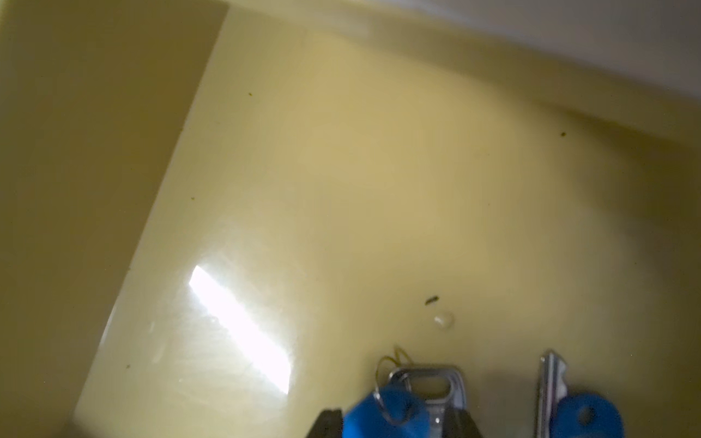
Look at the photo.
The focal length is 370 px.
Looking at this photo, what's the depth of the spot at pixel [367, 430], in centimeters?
About 10.8 centimeters

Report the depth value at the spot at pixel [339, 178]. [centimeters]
About 11.3 centimeters

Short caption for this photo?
Blue-tagged keys in a yellowish drawer or box

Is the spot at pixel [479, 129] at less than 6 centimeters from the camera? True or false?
False

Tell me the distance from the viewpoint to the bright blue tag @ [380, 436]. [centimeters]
About 10.7 centimeters

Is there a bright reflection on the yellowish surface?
Yes, a white streak

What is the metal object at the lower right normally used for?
Opening a lock

